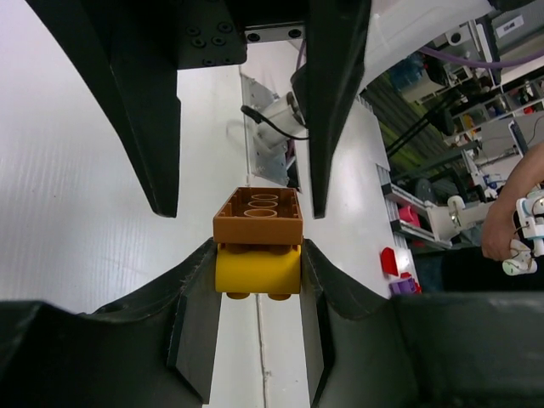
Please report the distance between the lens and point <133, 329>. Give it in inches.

Its depth is about 2.2 in.

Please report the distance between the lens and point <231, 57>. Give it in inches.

Its depth is about 6.4 in.

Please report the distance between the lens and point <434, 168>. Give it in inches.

Its depth is about 122.3 in.

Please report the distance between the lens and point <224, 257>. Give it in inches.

Its depth is about 4.8 in.

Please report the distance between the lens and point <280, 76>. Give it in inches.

Its depth is about 27.6 in.

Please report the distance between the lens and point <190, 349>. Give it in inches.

Its depth is about 3.5 in.

